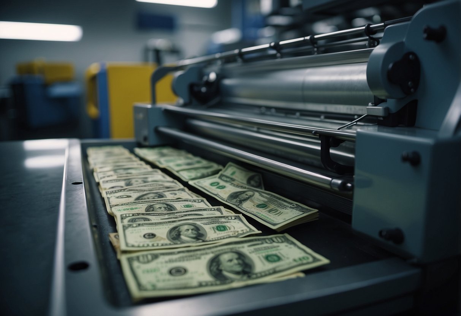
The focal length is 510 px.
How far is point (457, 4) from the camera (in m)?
0.39
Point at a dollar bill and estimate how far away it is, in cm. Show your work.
Pixel: (216, 265)
Opposite edges: (125, 276), (325, 258)
Size in pixels = √((325 - 125)² + (276 - 258)²) = 201 px
Actual size ≈ 15.7 cm
Depth = focal length · actual size / size in pixels = 510 · 15.7 / 201 = 39.8 cm
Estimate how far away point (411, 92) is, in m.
0.43
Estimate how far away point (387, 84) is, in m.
0.43
